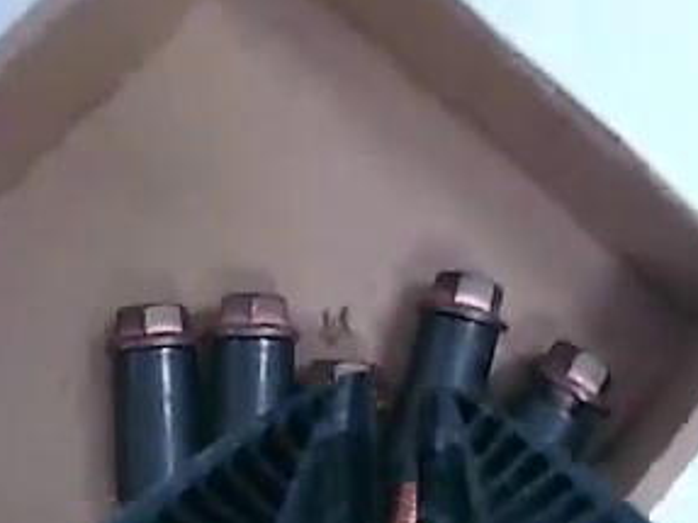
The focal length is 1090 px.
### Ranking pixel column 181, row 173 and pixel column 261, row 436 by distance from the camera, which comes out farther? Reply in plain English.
Pixel column 181, row 173, I'd say.

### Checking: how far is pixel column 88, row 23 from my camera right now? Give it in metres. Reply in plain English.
Close to 0.228 metres.

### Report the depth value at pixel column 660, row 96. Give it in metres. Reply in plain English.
Depth: 0.251 metres.

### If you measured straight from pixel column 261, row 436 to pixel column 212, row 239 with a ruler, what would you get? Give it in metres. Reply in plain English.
About 0.133 metres.

